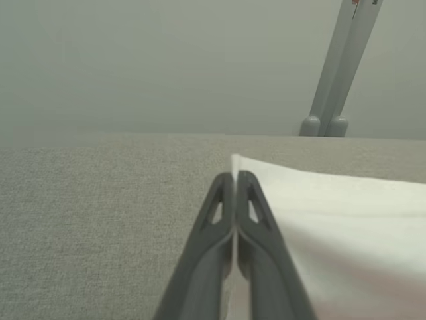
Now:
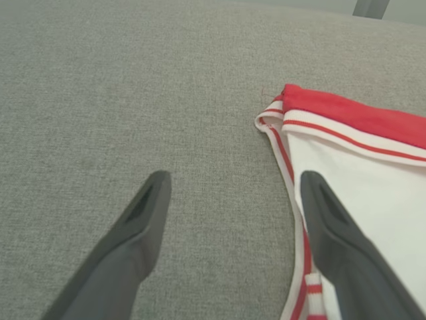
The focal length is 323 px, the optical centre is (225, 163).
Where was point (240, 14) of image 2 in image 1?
[184, 189]
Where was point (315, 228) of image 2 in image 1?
on the gripper
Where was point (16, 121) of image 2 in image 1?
out of view
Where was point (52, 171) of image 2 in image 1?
out of view
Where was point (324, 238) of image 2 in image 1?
on the gripper
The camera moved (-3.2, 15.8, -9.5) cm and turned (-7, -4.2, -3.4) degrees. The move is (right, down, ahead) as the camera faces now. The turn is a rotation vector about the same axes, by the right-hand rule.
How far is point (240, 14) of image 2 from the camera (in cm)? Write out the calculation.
Same point in image 1: (184, 189)
Lens distortion: small
Without the rotation = (184, 189) rotated by (7, 4.2, 3.4) degrees = (208, 148)
Shift in y = 148 - 14 = 134 px
Pixels from centre = 148 - 163 = -15 px
Depth = (focal length × move down - pixels from centre × move ahead) / shift = (323 × 15.8 - (-15) × (-9.5)) / 134 = (5103.4 - 142.5) / 134 = 4960.9 / 134 = 37.0 cm
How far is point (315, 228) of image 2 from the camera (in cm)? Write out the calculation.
Same point in image 1: it moves with the camera, so can't triangulate
Depth by eye ≈ 8.5 cm
